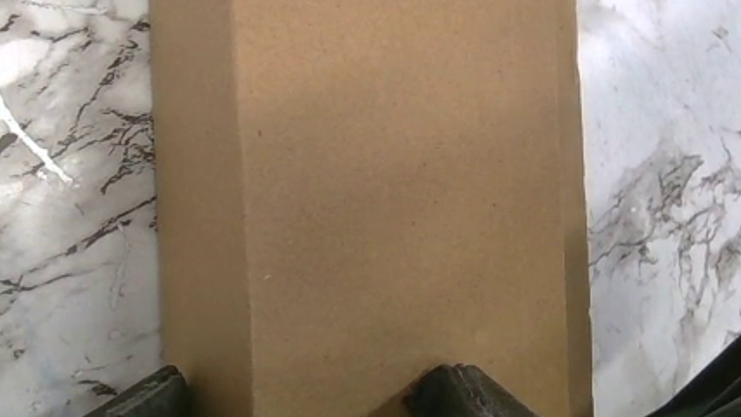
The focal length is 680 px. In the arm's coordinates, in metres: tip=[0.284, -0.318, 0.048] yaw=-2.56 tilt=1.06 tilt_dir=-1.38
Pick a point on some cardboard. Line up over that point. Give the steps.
Cardboard: pixel (369, 158)
Going straight down, the gripper lands at: (314, 380)
Error right in the image ≈ 0.003 m
Error up in the image ≈ 0.046 m
Image right, in the arm's axes = (cos(yaw), sin(yaw)) = (cos(-2.56), sin(-2.56)) = (-0.836, -0.549)
Image up, in the arm's axes = (-sin(yaw), cos(yaw)) = (0.549, -0.836)
Move = error right × image right + error up × image up = 0.003 × (-0.836, -0.549) + 0.046 × (0.549, -0.836) = (0.023, -0.040) m
Goal = tip + move = (0.284, -0.318) + (0.023, -0.040) = (0.307, -0.358) m
Length of the move = √(0.023² + (-0.040)²) = 0.046 m
Lined up before moving (within 0.02 m)? 0.046 ≥ 0.02, so no
